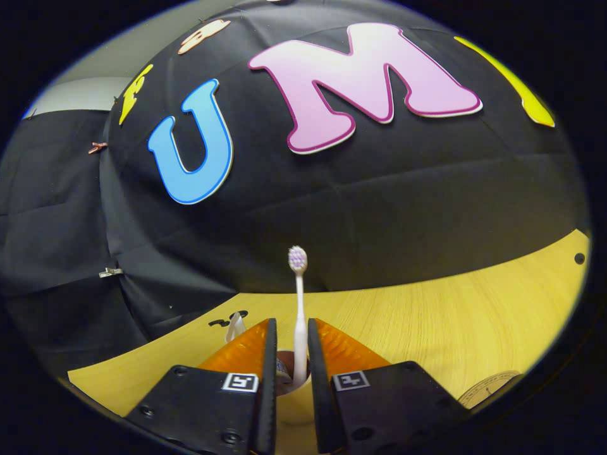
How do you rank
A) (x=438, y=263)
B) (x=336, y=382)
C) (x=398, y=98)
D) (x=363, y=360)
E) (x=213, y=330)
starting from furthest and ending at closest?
(x=213, y=330) > (x=438, y=263) > (x=398, y=98) > (x=363, y=360) > (x=336, y=382)

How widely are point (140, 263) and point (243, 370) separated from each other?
2.714 feet

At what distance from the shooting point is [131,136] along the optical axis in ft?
1.446

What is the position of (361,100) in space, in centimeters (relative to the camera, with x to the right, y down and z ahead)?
(10.0, -22.9, 25.5)

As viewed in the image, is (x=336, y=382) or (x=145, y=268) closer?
(x=336, y=382)

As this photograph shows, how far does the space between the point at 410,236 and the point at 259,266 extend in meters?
0.349

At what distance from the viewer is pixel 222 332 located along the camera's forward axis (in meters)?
0.342

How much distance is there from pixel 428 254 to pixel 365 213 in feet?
0.497

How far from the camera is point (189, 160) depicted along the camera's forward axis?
0.402 m

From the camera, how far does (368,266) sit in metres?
0.382

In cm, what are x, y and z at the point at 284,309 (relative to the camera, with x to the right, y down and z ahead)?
(-3.8, 20.8, 41.8)

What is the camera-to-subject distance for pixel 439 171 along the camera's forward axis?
26.2cm

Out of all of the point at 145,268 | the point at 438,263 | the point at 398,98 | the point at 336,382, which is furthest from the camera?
the point at 145,268

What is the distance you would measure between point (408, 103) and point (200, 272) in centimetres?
71.2

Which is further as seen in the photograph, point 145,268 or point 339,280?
point 145,268

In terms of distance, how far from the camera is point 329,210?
0.360 metres

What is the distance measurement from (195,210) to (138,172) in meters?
0.305

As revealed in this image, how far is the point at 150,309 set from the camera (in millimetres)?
608

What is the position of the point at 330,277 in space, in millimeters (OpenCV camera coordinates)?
(60, 121, 425)

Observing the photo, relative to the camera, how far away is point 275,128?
323 millimetres

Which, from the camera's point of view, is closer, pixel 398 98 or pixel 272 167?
pixel 398 98

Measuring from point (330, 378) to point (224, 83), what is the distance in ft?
1.731

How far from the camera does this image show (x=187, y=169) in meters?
0.413
